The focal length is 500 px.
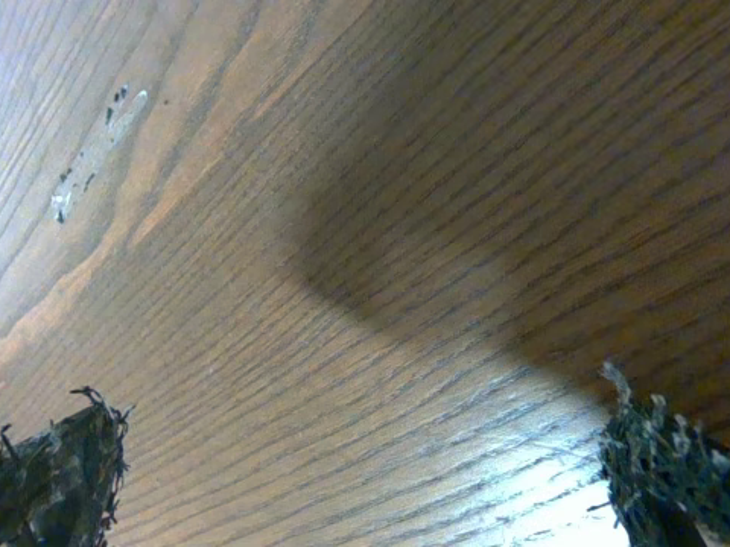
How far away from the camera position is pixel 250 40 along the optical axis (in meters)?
0.14

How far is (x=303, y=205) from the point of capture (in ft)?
0.45

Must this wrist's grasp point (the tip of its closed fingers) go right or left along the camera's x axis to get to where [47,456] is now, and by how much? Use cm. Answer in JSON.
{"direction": "left", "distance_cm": 4.5}

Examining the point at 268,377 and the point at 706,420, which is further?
the point at 268,377

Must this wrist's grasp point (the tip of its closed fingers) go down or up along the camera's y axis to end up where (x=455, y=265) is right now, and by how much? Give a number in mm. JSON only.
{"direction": "up", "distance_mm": 36}

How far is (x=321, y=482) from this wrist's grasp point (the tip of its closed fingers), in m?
0.05

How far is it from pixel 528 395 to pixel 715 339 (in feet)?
0.12

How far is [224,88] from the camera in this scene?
151mm

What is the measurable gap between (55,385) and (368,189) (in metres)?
0.19

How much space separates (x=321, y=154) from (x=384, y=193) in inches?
0.89

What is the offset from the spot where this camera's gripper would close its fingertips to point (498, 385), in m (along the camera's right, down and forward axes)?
(0.032, -0.009, 0.016)

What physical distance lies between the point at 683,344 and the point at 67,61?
0.23 metres

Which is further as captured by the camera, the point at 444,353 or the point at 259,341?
the point at 259,341

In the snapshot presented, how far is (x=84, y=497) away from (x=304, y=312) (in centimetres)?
7.1

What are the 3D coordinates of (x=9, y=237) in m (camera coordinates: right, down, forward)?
(-0.177, -0.018, 0.239)

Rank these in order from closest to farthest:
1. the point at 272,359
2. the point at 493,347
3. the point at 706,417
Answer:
1. the point at 706,417
2. the point at 493,347
3. the point at 272,359

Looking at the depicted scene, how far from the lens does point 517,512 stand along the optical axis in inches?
4.34

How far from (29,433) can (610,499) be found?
0.854 ft

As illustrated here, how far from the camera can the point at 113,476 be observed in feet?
0.30

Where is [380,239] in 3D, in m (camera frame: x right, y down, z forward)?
(0.004, -0.009, 0.125)

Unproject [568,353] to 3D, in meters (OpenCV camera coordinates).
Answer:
(0.042, 0.016, 0.102)

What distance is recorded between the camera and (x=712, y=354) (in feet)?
0.29

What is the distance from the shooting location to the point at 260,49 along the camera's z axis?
14.2cm

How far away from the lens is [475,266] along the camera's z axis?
11.2 cm

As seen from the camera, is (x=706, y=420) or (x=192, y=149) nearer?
(x=706, y=420)

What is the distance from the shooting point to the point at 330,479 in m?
0.14

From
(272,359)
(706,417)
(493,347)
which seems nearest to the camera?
(706,417)
